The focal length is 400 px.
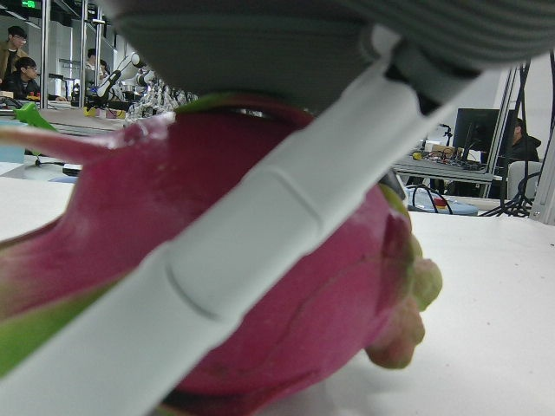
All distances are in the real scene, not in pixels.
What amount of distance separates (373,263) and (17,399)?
0.087m

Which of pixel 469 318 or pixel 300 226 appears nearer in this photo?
pixel 300 226

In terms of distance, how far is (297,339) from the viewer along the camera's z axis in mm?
107

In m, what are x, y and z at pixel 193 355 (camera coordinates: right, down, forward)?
(-0.013, 0.023, 0.062)

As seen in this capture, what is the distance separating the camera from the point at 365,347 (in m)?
0.134

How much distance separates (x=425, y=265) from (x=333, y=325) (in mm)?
49

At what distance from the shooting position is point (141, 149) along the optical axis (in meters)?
0.101

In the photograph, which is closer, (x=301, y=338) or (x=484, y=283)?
(x=301, y=338)

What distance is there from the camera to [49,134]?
103mm

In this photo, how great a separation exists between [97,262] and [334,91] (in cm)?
6.9

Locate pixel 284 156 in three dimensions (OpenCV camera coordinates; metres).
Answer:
(0.001, -0.008, 0.067)

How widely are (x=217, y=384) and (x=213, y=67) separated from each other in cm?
8.0

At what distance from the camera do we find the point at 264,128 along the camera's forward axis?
104 millimetres

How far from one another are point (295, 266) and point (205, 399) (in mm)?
43

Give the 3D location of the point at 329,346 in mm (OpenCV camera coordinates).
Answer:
(15, 40, 114)

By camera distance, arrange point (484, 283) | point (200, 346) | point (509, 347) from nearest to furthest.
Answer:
1. point (200, 346)
2. point (509, 347)
3. point (484, 283)

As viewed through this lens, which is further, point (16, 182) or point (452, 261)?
point (16, 182)

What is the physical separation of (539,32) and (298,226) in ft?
0.157

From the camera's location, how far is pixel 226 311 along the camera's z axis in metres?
0.063

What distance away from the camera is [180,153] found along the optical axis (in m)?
0.098

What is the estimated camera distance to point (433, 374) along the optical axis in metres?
0.181

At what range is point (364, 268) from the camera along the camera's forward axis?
11.3 centimetres

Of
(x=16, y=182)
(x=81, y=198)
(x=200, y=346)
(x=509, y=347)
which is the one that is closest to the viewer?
(x=200, y=346)
